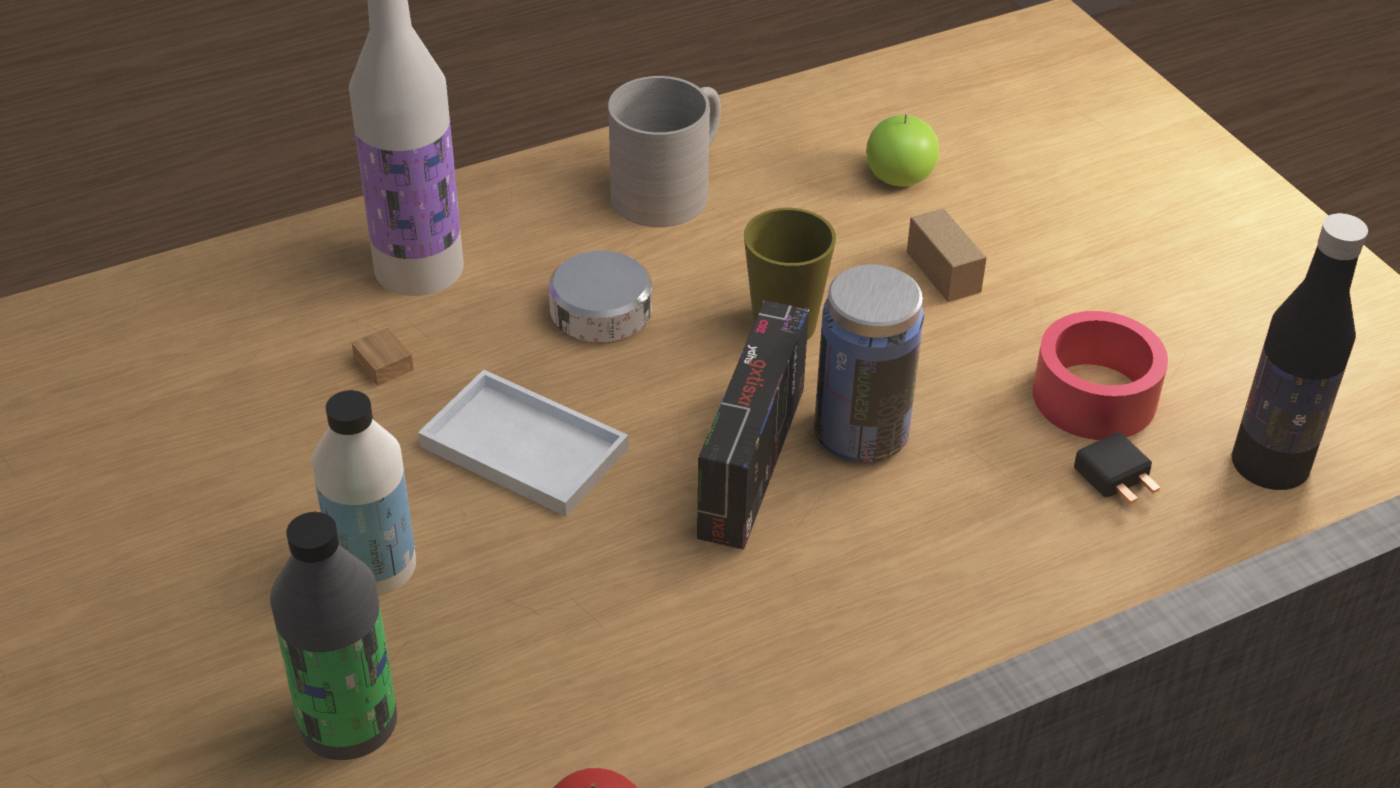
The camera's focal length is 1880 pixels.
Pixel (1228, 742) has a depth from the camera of 0.73 m.
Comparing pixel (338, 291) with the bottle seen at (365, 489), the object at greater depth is pixel (338, 291).
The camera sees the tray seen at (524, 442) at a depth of 1.45 m.
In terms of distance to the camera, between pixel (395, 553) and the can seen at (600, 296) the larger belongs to the can seen at (600, 296).
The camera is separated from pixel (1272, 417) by 1.39 m.
